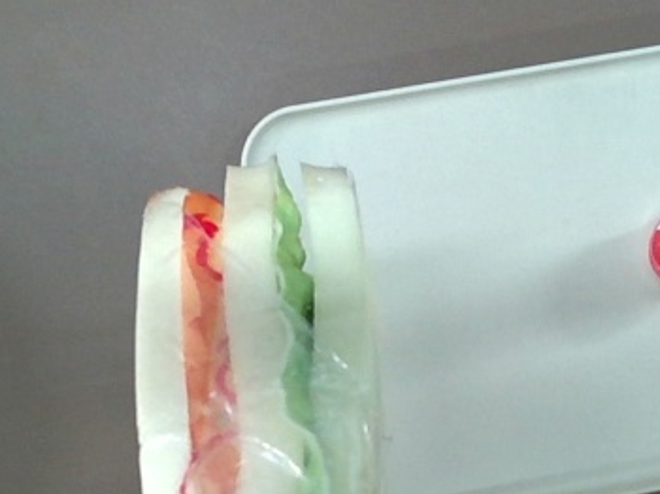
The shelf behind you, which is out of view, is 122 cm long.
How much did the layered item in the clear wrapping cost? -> Can't tell from the photo.
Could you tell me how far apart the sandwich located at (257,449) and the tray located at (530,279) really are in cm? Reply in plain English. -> Measured in 3D, the distance from the sandwich located at (257,449) to the tray located at (530,279) is 34.1 cm.
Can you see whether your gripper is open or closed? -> No, my gripper isn't clearly visible.
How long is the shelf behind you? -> The shelf behind me is 122 cm long.
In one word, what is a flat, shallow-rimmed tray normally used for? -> Carrying
